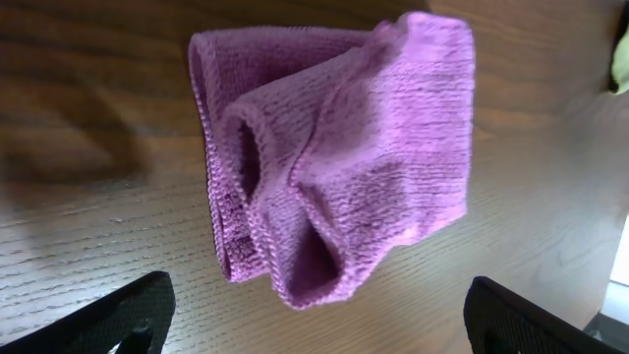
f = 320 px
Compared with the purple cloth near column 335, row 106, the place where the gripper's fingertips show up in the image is lower.
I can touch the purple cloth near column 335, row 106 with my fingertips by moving 0.8 cm to the right, 4.4 cm up and 4.7 cm forward.
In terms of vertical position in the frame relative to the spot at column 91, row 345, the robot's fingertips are further up.
